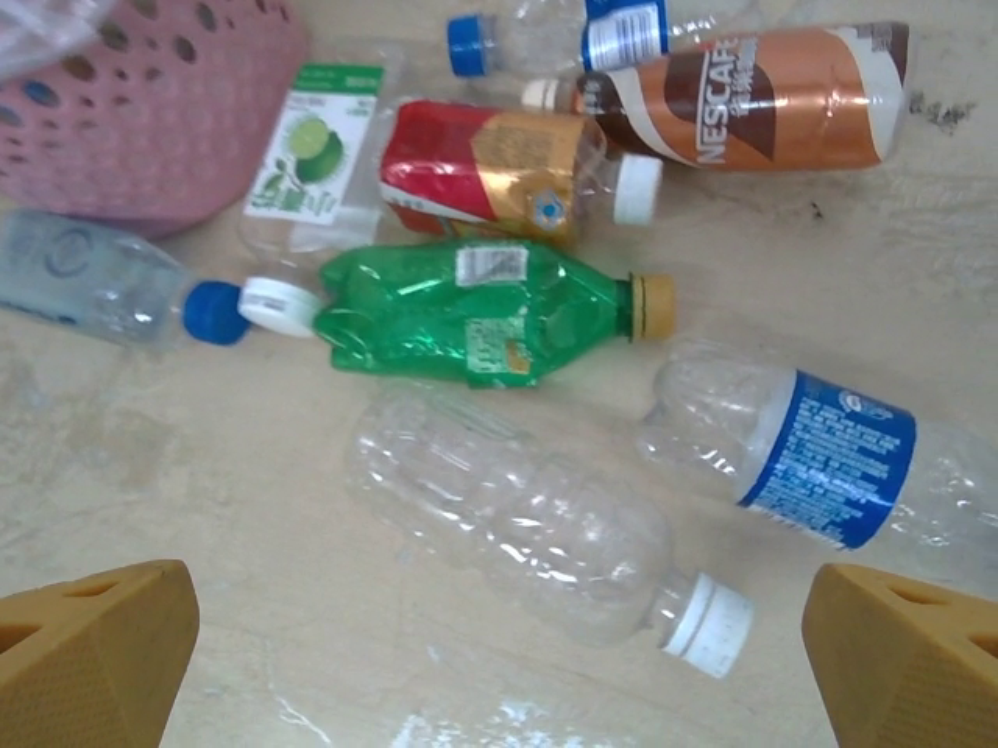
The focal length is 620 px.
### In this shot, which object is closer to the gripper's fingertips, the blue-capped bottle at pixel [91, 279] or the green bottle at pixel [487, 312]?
green bottle

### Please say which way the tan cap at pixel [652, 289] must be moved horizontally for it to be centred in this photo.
left

